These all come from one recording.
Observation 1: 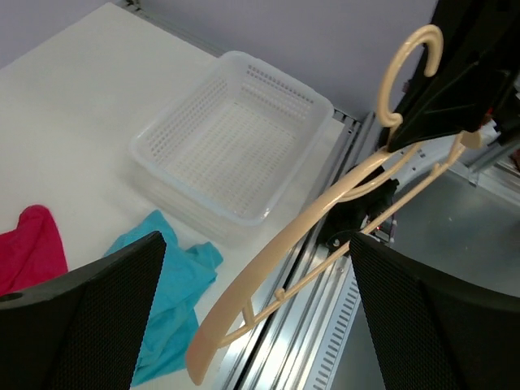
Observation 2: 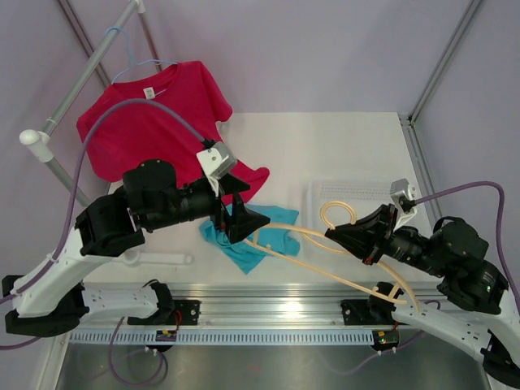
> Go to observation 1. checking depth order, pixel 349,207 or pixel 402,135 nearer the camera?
pixel 402,135
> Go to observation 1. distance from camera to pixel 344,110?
0.840 m
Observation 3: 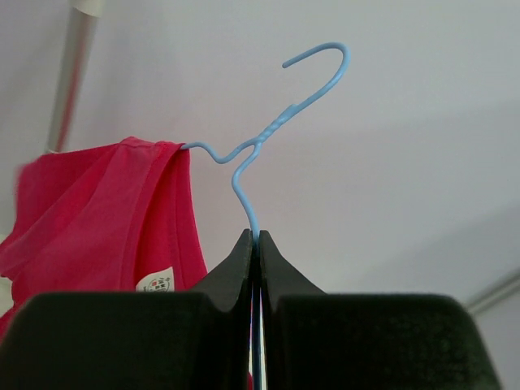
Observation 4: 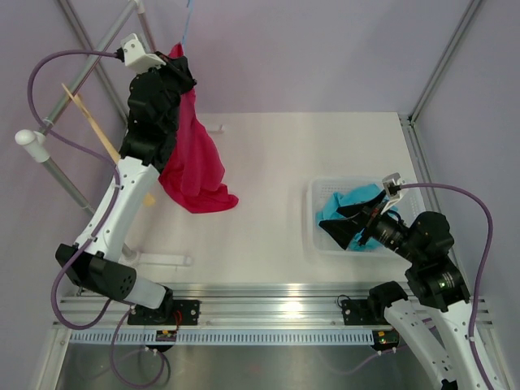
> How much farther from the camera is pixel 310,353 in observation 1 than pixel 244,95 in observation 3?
0.087 m
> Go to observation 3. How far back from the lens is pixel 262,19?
0.377 m
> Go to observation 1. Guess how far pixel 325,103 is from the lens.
0.649 m
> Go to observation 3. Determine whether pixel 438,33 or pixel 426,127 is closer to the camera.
pixel 438,33
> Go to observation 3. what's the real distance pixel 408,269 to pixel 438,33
0.495 m
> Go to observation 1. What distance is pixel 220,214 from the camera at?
0.496 m
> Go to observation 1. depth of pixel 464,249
0.673 m
